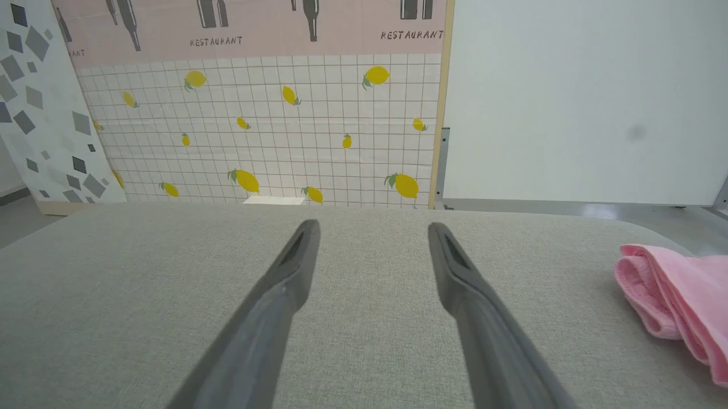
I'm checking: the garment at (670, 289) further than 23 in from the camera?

no

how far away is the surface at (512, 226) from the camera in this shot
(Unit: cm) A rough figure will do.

Roughly 42 cm from the viewpoint.

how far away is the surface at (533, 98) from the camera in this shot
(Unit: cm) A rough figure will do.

Maybe 97 cm.

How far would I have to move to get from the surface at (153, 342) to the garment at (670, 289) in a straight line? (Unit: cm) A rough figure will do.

Best guess: 46 cm.

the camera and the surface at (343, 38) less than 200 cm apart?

yes

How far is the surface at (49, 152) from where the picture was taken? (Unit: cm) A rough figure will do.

Looks like 111 cm.

